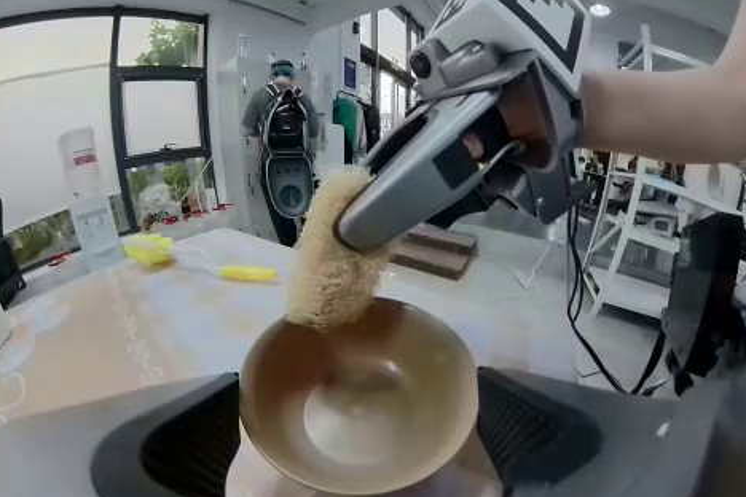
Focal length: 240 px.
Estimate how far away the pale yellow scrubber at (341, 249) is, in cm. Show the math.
True size ≈ 4.9 cm
Edge pixels: (302, 237), (386, 264)
Size in pixels = √((386 - 302)² + (264 - 237)²) = 88 px
Depth = focal length × true size / size in pixels = 240 × 4.9 / 88 = 13.4 cm
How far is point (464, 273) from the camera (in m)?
2.01
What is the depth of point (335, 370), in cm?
14.7
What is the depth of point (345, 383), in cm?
14.3
